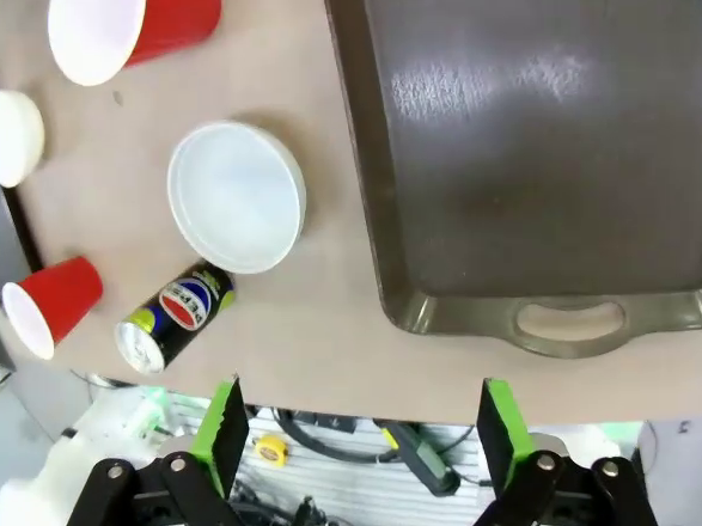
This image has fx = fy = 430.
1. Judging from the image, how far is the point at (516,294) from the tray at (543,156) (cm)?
10.8 cm
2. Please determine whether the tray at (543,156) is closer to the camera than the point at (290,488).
Yes
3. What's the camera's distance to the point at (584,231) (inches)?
10.9 in
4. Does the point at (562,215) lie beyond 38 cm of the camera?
No
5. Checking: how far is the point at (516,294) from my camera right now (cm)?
31.4 cm
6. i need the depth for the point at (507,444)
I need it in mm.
102 mm
